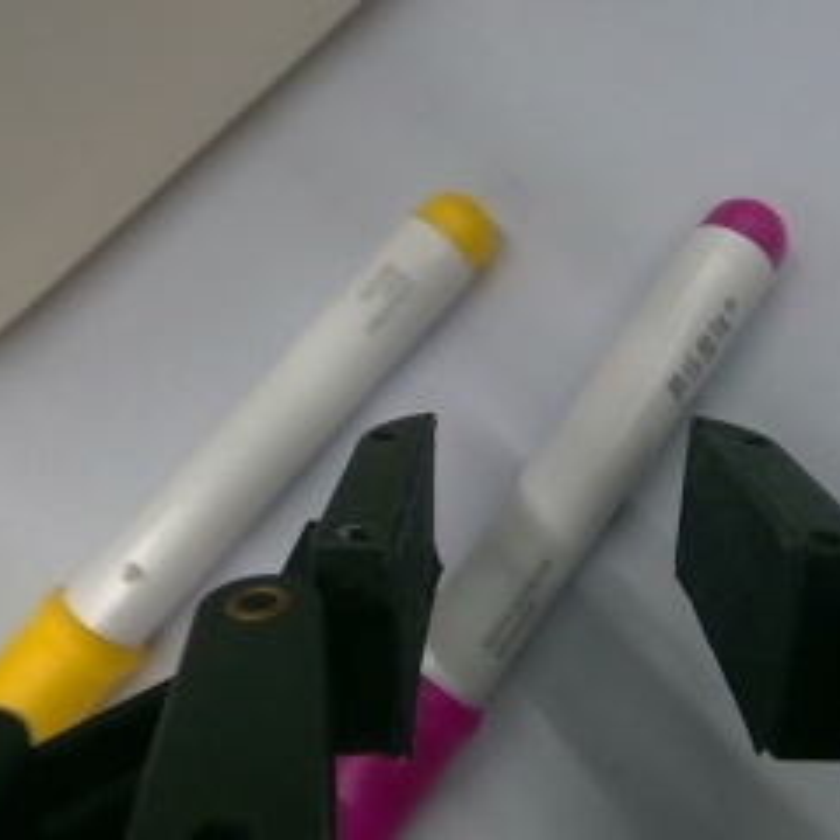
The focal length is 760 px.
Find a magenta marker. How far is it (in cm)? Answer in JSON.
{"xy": [673, 330], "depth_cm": 12.2}
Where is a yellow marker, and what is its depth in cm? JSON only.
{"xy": [306, 404], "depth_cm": 12.1}
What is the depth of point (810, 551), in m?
0.07
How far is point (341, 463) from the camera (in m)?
0.13
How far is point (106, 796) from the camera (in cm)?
6.2
